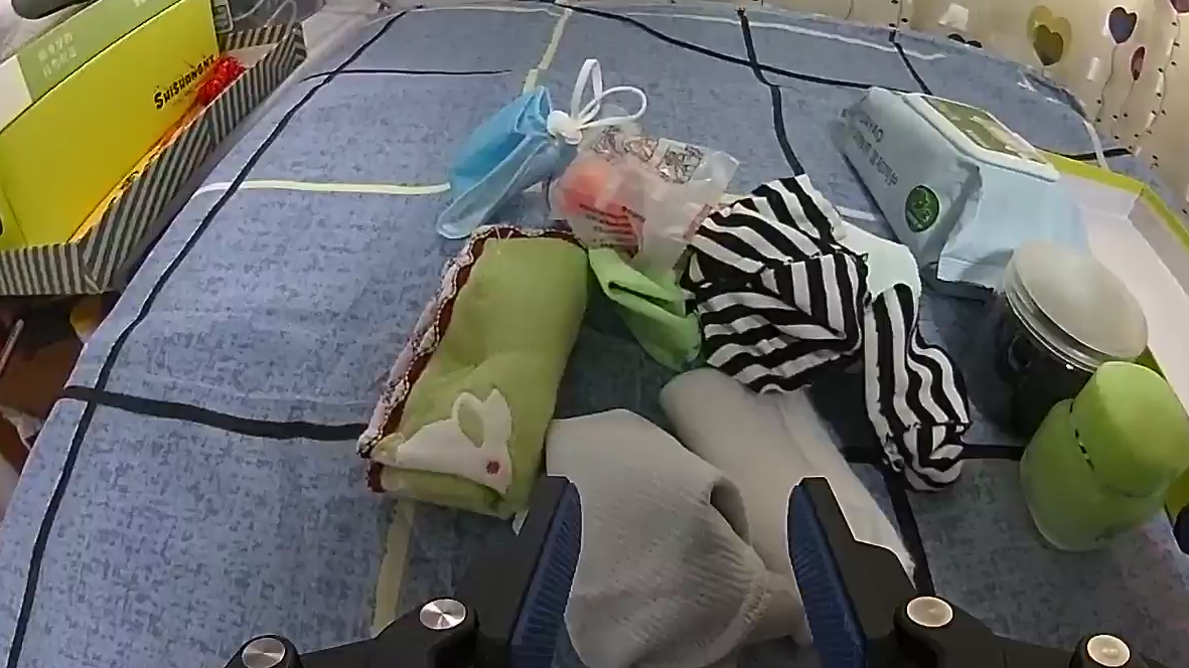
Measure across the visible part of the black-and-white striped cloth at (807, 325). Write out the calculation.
Real size ≈ 13.2 cm
Edge pixels: (707, 217), (951, 480)
Size in pixels = √((951 - 707)² + (480 - 217)²) = 359 px
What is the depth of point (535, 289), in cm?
21.3
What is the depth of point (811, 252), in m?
0.21
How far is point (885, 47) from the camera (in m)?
0.56
